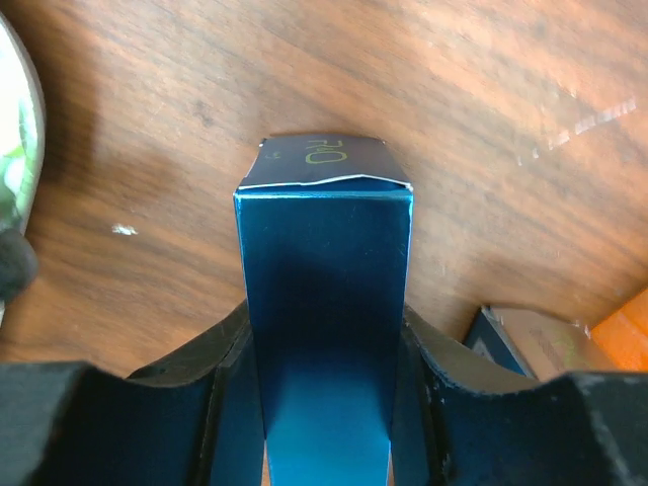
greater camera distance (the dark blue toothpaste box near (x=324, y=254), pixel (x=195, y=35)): pixel (x=195, y=35)
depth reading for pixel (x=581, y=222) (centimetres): 14.0
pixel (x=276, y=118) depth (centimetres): 12.6
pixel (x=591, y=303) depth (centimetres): 15.5
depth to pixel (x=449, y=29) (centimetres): 11.4
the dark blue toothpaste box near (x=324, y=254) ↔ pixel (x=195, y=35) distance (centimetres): 7.9
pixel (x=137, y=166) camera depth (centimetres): 13.4
